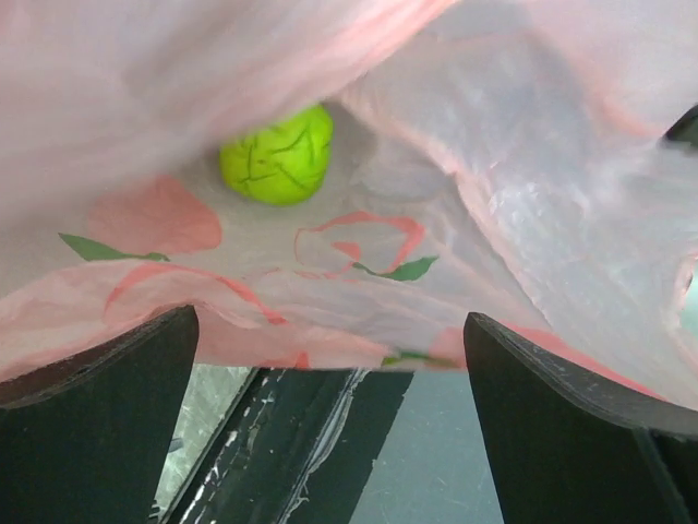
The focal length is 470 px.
Going by depth from the camera, is pixel (525, 455) the nearer one relative to pixel (227, 255)? yes
What distance separates pixel (99, 496) from pixel (117, 216)? Measure in m. Around 0.205 m.
Identify the one closer to the camera: pixel (121, 215) or pixel (99, 496). Pixel (99, 496), I think.
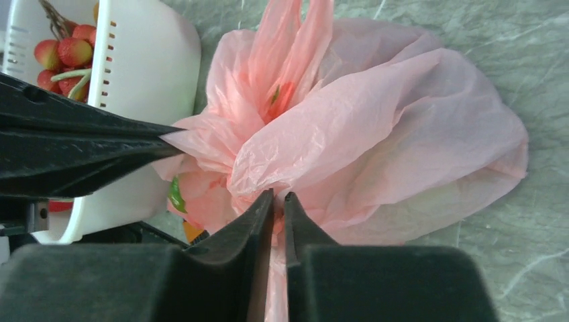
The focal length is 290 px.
Going by depth from the camera, is pixel (476, 100) the nearer one relative to pixel (485, 268)? yes
What distance separates pixel (476, 100) from pixel (110, 97)? Measure in m. Around 0.315 m.
Identify the one closer to the camera: pixel (472, 139) or pixel (540, 173). Pixel (472, 139), I think.
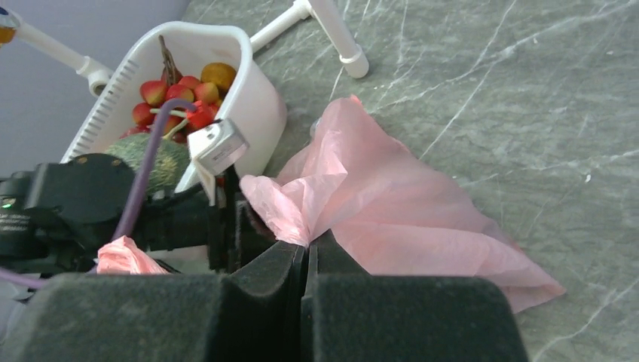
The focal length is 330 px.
Going by depth from the camera, is pixel (343, 29) the nearer one relative to pixel (215, 81)? yes
What distance separates pixel (215, 81) from pixel (169, 228)? Measure in m. Around 0.291 m.
Identify the one closer to the camera: pixel (80, 61) or pixel (440, 169). Pixel (440, 169), I think.
